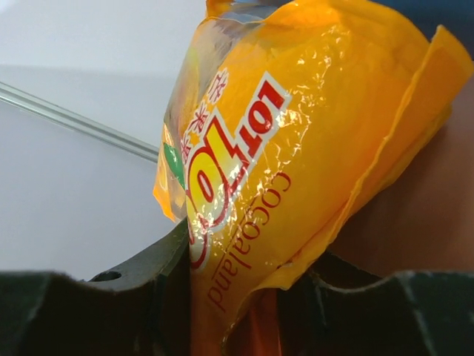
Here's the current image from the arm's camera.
Work out how far the gripper fingertips are from the orange bag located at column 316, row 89. (in mm) A rough figure will do.
89 mm

